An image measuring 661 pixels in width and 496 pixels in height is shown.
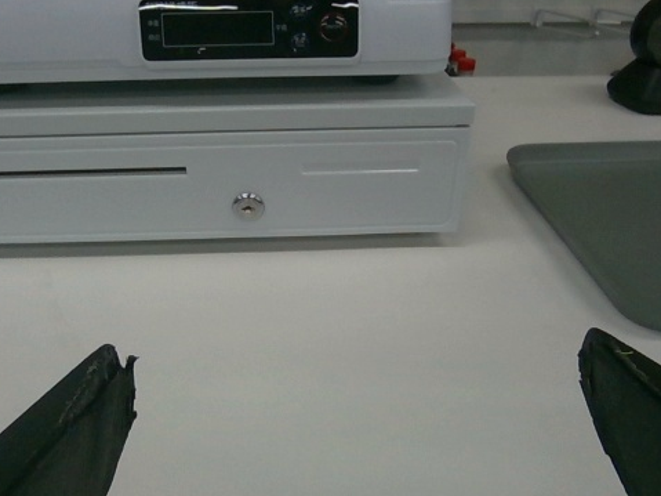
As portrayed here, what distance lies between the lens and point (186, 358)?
0.320 meters

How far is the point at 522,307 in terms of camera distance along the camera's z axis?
36.4 centimetres

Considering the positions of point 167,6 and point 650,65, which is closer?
point 167,6

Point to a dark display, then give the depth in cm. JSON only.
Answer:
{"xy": [247, 25], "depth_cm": 33.0}

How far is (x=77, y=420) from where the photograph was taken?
7.9cm

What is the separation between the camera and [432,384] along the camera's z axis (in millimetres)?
308

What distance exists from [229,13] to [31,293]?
0.228 m

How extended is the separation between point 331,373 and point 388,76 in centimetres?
22.5

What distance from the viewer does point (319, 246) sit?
41.9 cm

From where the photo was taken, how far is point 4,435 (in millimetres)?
73

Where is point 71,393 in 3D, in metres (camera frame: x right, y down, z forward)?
(-0.039, 0.022, 0.081)

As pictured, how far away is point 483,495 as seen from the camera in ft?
0.829

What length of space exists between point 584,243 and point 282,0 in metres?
0.280

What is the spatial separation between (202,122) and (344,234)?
129mm

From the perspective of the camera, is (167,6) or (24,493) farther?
(167,6)

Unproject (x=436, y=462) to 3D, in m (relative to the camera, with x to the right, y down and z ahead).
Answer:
(0.049, 0.101, 0.267)

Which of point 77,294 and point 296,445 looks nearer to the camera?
point 296,445

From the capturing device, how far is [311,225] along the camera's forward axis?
0.401 meters
